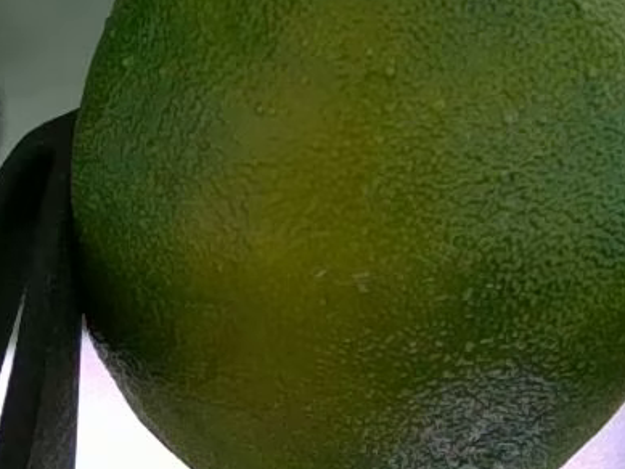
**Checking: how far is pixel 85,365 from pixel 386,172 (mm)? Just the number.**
131

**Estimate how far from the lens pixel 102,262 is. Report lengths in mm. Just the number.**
102

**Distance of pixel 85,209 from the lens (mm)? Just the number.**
103

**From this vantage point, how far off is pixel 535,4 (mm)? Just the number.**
87

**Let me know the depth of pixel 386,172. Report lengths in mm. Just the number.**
86

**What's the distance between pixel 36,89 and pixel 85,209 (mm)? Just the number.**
60

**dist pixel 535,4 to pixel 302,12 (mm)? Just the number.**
20

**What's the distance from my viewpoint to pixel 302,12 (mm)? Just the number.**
87

